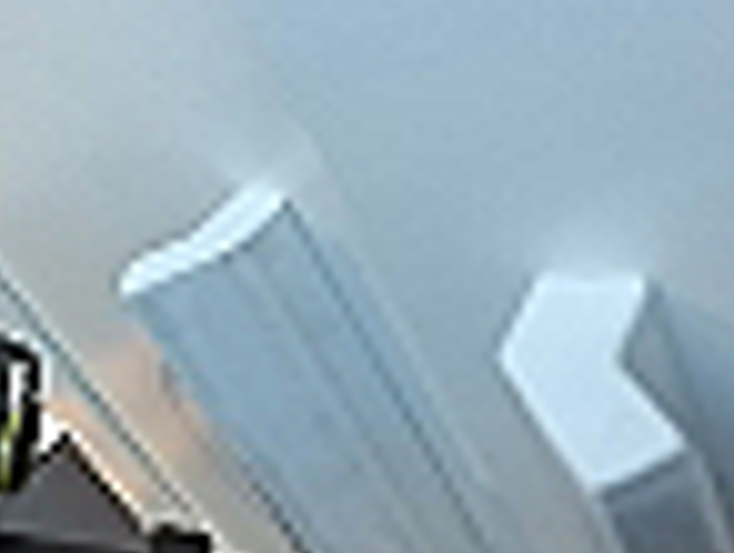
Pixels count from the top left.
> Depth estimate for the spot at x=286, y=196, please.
6.0 inches
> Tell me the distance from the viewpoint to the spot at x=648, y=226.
4.3 inches
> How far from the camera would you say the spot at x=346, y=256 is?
6.0 inches
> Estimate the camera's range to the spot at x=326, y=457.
6.6 inches
